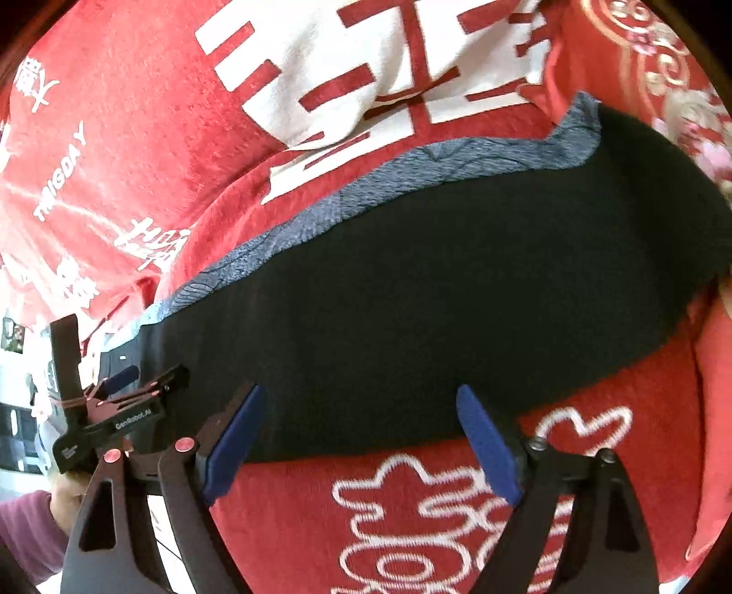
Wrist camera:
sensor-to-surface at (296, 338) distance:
17 cm
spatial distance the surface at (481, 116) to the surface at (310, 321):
23 cm
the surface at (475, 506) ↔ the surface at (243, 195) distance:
34 cm
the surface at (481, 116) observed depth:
19 cm
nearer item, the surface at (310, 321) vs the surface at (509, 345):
the surface at (509, 345)
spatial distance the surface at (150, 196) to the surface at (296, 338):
28 cm
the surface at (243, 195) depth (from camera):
27 cm
